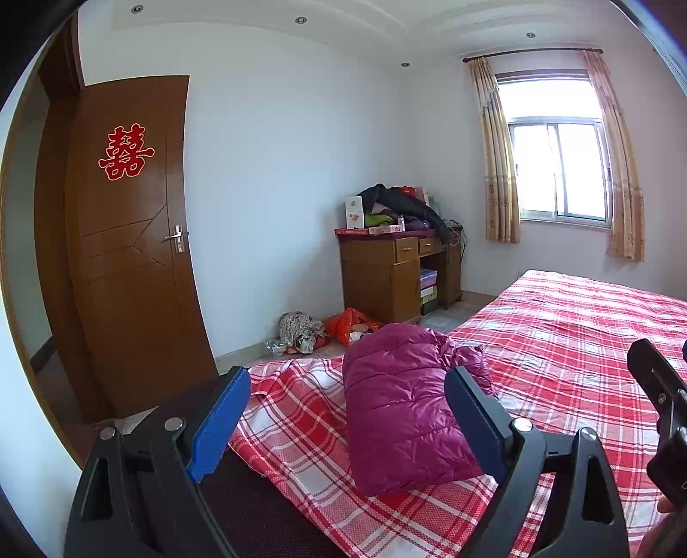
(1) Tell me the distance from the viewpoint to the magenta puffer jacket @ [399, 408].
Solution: 304 mm.
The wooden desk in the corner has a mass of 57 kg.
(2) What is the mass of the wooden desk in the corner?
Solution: The wooden desk has a mass of 57 kg.
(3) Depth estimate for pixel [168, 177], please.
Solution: 1051 mm.
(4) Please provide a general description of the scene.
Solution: The photo shows a bright bedroom with white walls, a brown door and a window framed by patterned curtains. A folded purple quilted item lies on the bed, and a wooden desk piled with various belongings stands in the far corner. Black parts of gripping equipment are visible along the lower edge of the view.
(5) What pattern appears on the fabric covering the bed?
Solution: The fabric has a red and white plaid pattern.
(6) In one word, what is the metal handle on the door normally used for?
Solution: Opening
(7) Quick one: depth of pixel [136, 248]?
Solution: 1003 mm.
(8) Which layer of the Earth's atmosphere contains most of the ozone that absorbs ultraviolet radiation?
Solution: The stratosphere contains most of the ozone that absorbs ultraviolet radiation.
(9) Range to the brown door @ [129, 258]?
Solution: 982 mm.
